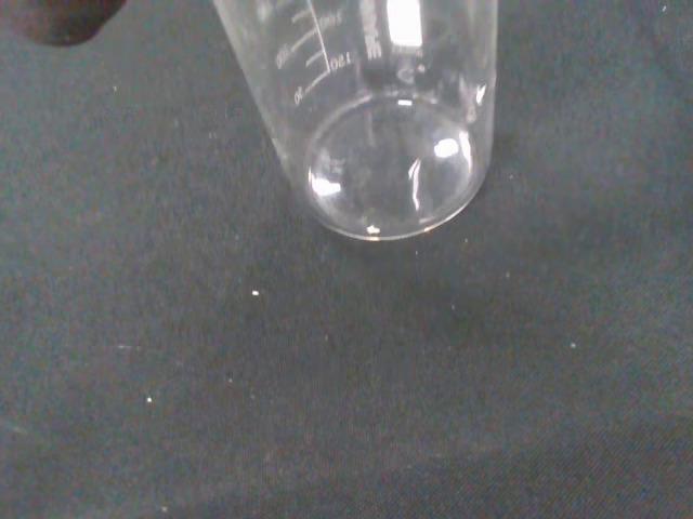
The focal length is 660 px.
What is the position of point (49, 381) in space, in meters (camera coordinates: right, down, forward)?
(-0.085, 0.034, 0.188)

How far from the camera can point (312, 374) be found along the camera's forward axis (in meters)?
0.177

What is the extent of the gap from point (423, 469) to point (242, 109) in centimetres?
13.6

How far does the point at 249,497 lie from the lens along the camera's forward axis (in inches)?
6.45

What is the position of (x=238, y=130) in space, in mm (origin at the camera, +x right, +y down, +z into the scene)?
(-38, -45, 226)

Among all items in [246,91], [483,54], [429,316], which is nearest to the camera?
[483,54]

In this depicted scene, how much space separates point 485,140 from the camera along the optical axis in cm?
18.4

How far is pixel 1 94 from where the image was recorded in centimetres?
25.2

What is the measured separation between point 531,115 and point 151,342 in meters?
0.135

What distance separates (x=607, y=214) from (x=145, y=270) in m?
0.137

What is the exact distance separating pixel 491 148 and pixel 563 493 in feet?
0.316

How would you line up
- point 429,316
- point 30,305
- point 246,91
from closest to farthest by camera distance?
1. point 429,316
2. point 30,305
3. point 246,91

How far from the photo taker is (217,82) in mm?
239

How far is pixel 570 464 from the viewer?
6.16 inches

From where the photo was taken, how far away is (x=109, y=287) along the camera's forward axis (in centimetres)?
20.2

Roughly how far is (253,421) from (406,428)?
0.131 ft

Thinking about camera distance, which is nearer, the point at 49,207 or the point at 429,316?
the point at 429,316

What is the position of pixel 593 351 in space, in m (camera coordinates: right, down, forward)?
(0.062, 0.023, 0.169)

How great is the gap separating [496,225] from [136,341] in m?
0.109

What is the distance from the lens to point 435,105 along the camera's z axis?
0.156 metres

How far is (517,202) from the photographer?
0.640 feet

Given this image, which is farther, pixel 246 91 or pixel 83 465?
pixel 246 91

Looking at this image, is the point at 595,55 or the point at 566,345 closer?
the point at 566,345
